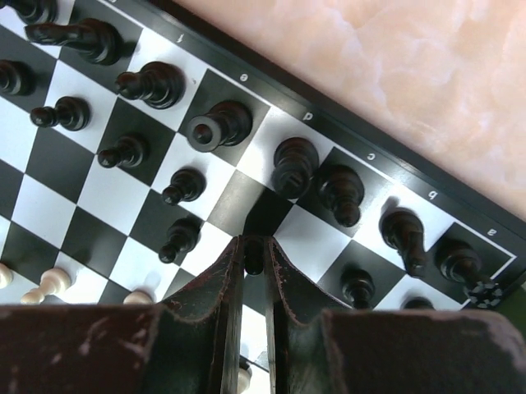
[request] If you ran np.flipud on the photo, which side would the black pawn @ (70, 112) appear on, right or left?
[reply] left
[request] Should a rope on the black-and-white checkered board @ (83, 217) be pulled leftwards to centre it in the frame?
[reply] no
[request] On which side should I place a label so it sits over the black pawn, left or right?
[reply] left
